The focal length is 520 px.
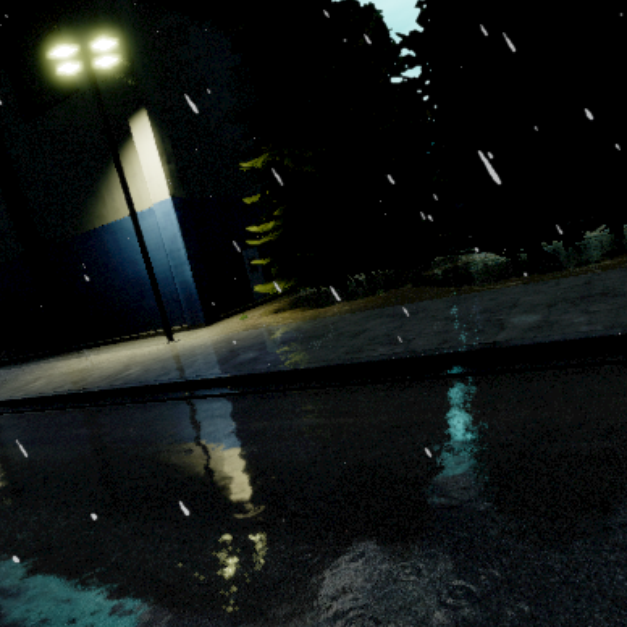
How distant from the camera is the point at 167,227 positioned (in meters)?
21.1

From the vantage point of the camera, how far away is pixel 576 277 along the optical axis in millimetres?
11799

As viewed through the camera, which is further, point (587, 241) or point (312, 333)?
point (587, 241)

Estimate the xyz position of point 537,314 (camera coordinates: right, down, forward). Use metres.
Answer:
(3.71, 0.09, 9.16)

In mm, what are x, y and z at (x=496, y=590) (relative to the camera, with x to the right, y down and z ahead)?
(1138, 1726, 3096)

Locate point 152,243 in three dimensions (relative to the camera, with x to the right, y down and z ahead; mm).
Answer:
(-6926, -2894, 22280)

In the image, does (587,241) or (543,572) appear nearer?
(543,572)

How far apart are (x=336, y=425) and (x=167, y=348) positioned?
10989mm

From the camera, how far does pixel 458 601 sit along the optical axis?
305 cm

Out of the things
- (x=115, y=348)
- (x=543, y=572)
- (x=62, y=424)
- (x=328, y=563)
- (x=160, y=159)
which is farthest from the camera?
(x=115, y=348)

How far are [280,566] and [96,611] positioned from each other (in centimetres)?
150

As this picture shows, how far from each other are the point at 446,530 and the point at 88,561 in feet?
10.7

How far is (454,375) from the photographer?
7547 millimetres

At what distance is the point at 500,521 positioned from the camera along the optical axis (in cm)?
383

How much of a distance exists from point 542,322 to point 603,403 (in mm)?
3071

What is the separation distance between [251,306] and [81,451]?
1676cm

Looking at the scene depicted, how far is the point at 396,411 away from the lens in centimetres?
670

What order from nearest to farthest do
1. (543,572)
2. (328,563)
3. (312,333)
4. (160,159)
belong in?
1. (543,572)
2. (328,563)
3. (312,333)
4. (160,159)

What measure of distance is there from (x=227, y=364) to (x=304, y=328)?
300 centimetres

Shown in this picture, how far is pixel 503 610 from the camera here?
9.60ft

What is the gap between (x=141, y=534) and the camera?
474cm

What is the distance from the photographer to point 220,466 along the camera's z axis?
6.08 metres
